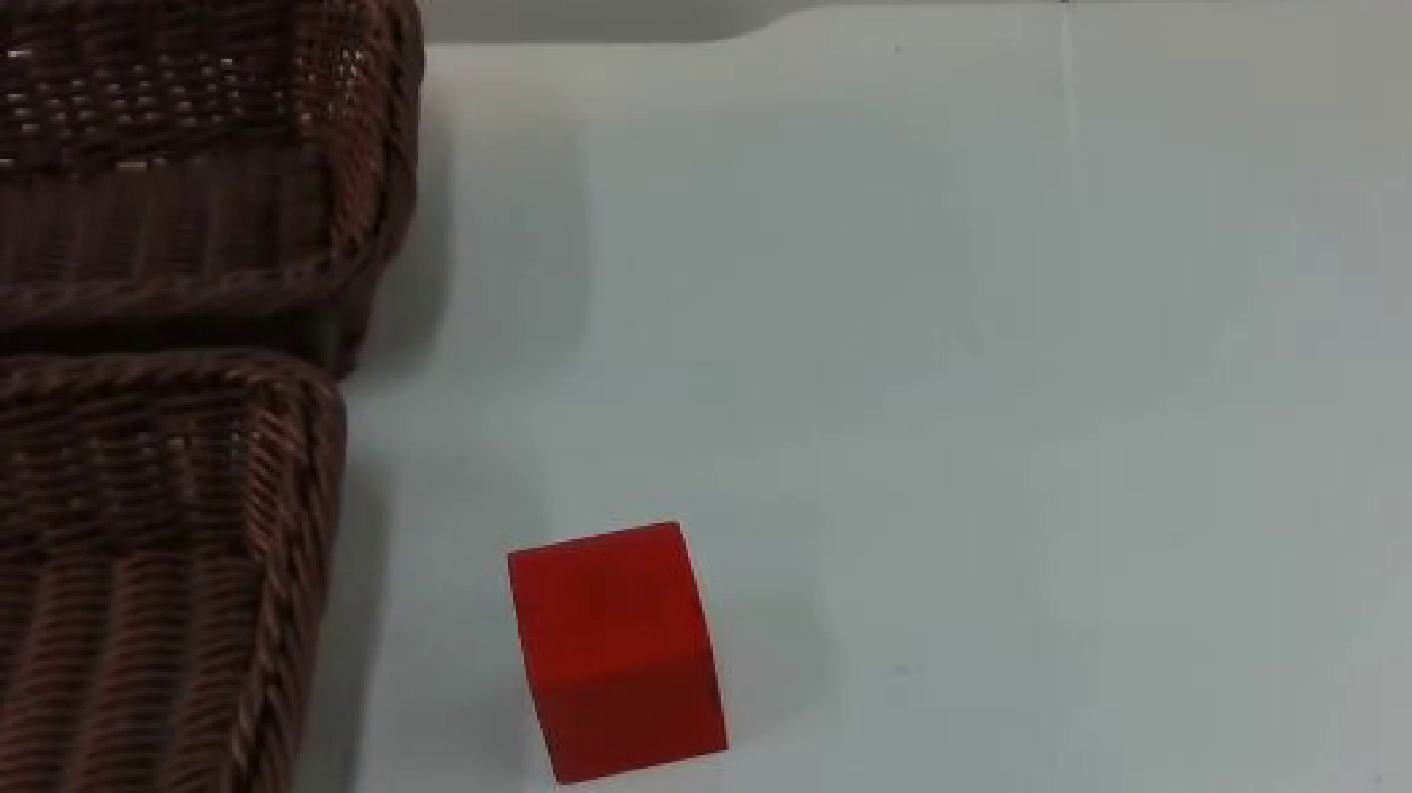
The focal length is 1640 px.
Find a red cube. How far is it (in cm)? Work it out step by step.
Pixel: (616, 651)
Edge pixels: (594, 535), (641, 770)
Apparent span = √((641 − 594)² + (770 − 535)²) = 240 px
True span ≈ 6.8 cm
Distance from the camera = focal length × true span / apparent span = 1640 × 6.8 / 240 = 46.5 cm
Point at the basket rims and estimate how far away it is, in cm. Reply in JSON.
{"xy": [190, 387], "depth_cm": 48.0}
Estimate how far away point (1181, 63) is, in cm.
69.3
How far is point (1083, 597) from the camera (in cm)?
50.5
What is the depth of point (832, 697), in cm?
48.2
